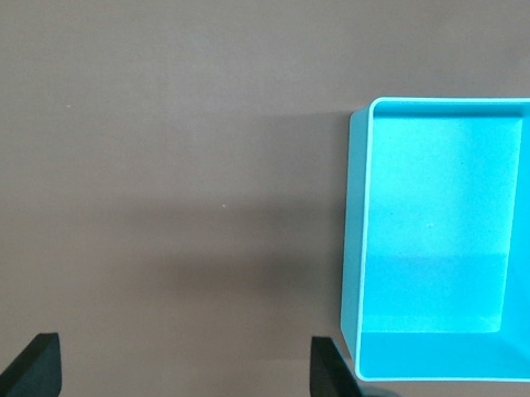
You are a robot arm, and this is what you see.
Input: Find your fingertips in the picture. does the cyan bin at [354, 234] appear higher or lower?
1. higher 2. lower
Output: 1
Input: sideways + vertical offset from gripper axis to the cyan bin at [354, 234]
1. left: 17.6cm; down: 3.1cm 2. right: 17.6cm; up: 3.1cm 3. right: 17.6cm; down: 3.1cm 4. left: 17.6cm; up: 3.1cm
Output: 3
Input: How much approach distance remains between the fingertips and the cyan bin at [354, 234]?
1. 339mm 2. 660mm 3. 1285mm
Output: 1
